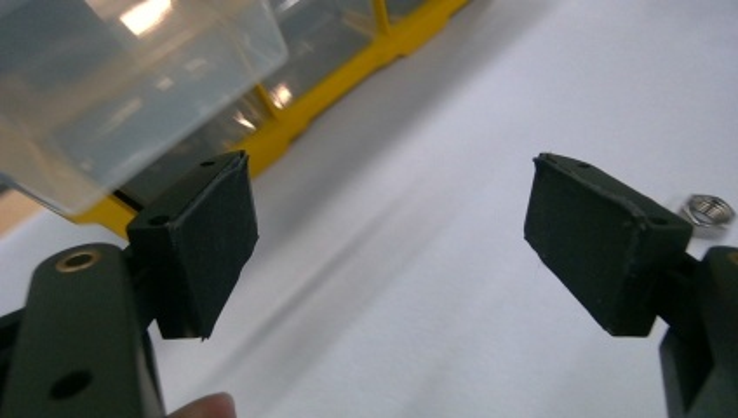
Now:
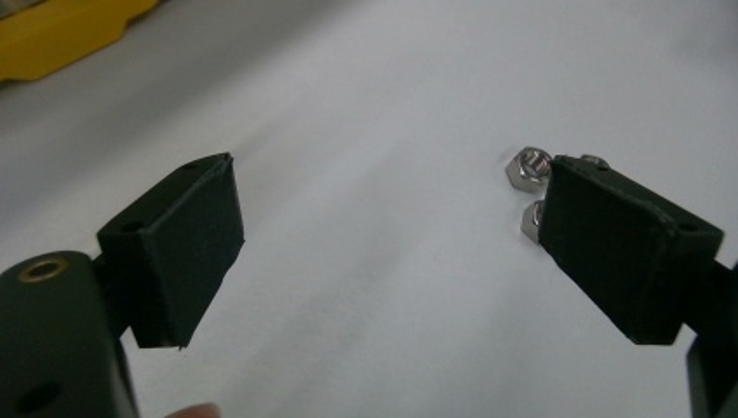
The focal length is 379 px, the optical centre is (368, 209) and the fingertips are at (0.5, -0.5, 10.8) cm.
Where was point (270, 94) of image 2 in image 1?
[392, 178]
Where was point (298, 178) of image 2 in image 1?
[419, 242]
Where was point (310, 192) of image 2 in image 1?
[429, 253]
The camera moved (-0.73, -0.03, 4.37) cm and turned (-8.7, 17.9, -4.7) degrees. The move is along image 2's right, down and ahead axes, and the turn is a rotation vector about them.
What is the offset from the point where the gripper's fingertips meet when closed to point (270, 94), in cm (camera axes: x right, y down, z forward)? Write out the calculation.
In image 1: (392, 178)
Lens distortion: small
Without the rotation = (392, 178) rotated by (8.7, -17.9, 4.7) degrees = (276, 114)
Shift in y = 114 − 94 = 20 px
Pixels from centre = 114 − 209 = -95 px
Depth = (focal length × move down − pixels from centre × move ahead) / shift = (379 × (-0.03) − (-95) × 4.37) / 20 = (-11.37 − (-415.15)) / 20 = 403.78 / 20 = 20.2 cm
Right of the camera = (x − centre x) × depth / focal length = (270 − 368) × 20.2 / 379 = -5.2 cm
Down from the camera = (y − centre y) × depth / focal length = (94 − 209) × 20.2 / 379 = -6.1 cm
Offset = (right, down, depth) − fingertips = (-5.2, -6.1, 20.2) − (0.5, -0.5, 10.8) = (-5.7, -5.6, 9.4) cm
Between the fingers? no
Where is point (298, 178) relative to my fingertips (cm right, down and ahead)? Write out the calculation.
In image 1: (419, 242)
Lens distortion: small
Without the rotation = (419, 242) rotated by (8.7, -17.9, 4.7) degrees = (299, 183)
Shift in y = 183 − 178 = 5 px, too small to triangulate
Depth by eye ≈ 19.0 cm
Right of the camera = (x − centre x) × depth / focal length = (298 − 368) × 19.0 / 379 = -3.5 cm
Down from the camera = (y − centre y) × depth / focal length = (178 − 209) × 19.0 / 379 = -1.6 cm
Offset = (right, down, depth) − fingertips = (-3.5, -1.6, 19.0) − (0.5, -0.5, 10.8) = (-4.0, -1.1, 8.2) cm
Between the fingers? no
